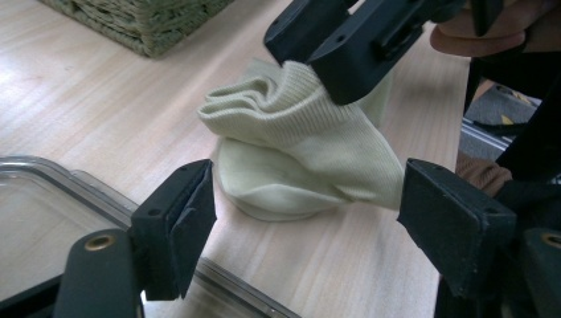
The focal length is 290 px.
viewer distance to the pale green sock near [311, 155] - 0.12 m
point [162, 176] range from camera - 0.14 m
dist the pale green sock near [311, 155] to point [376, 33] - 0.05 m
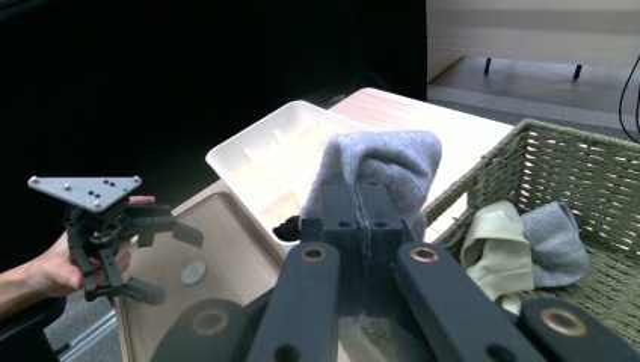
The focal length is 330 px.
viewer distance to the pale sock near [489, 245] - 0.27 m
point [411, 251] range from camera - 0.07 m
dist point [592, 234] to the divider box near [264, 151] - 0.47 m
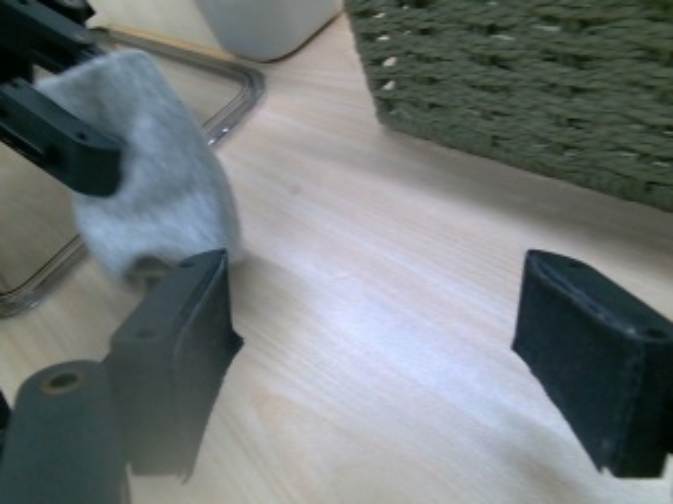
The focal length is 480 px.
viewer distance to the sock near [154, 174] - 0.16 m
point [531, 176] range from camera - 0.18 m
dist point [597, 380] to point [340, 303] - 0.11 m
